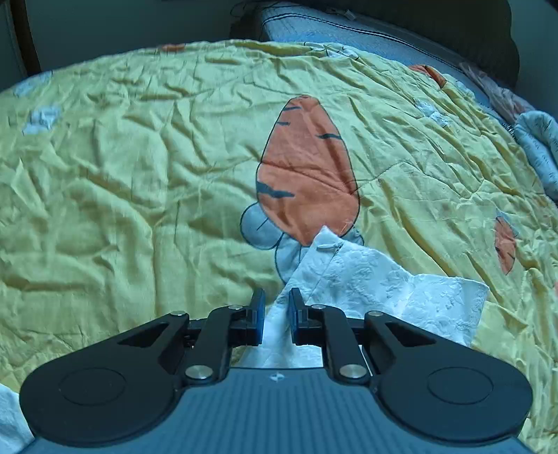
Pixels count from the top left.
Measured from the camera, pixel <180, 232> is 17.7 centimetres away.
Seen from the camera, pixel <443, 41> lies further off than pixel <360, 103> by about 61.2 centimetres.
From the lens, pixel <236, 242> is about 18.0 centimetres away.
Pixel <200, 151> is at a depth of 22.0 centimetres.
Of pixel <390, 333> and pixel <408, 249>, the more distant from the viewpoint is pixel <408, 249>.
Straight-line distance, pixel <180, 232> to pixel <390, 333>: 15.2 centimetres.
